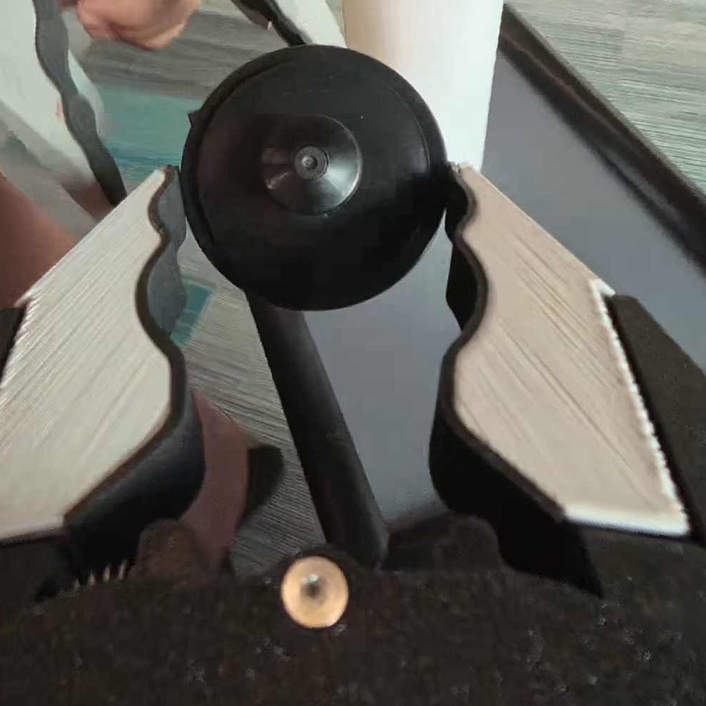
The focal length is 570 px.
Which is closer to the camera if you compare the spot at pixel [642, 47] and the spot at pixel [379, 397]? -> The spot at pixel [379, 397]
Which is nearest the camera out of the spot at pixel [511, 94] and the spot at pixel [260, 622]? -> The spot at pixel [260, 622]
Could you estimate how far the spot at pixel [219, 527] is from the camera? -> Approximately 951mm
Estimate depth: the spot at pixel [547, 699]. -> Approximately 54mm
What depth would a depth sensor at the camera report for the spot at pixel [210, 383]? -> Approximately 1379mm
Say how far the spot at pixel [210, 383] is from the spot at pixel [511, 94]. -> Approximately 1141mm
